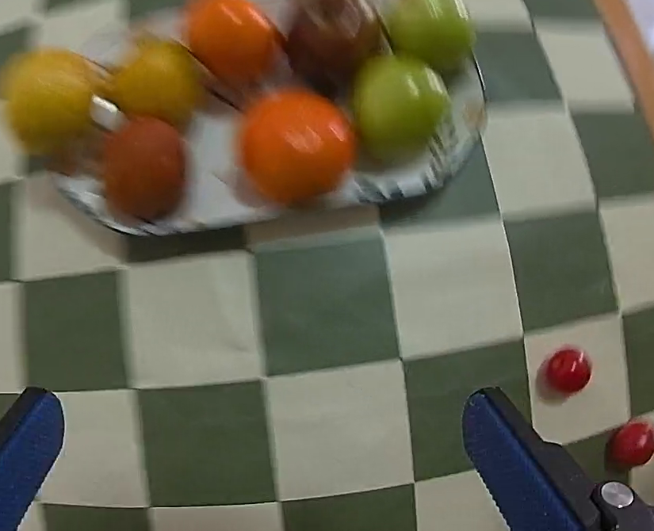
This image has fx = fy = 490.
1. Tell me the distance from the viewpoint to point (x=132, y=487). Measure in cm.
25.7
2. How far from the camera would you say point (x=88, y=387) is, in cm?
26.6
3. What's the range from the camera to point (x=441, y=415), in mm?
274
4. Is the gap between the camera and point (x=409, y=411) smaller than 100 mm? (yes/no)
no
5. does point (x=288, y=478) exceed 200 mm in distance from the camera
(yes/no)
yes
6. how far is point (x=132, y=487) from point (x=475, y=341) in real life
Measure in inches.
8.9
